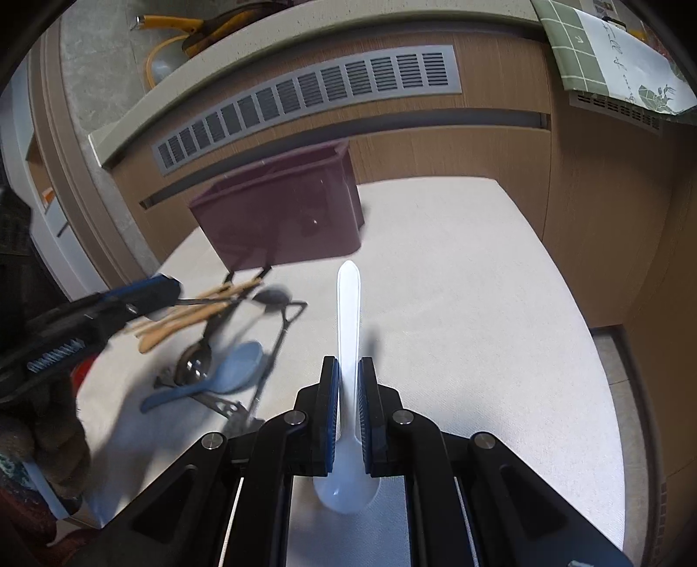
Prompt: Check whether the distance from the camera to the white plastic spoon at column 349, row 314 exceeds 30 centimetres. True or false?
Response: false

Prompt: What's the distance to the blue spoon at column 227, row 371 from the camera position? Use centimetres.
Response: 19.5

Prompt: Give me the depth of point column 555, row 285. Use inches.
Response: 7.0

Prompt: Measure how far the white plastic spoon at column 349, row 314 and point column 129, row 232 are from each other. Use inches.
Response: 28.4

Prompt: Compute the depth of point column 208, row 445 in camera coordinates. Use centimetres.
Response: 6.1

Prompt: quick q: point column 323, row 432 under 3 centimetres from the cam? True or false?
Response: false

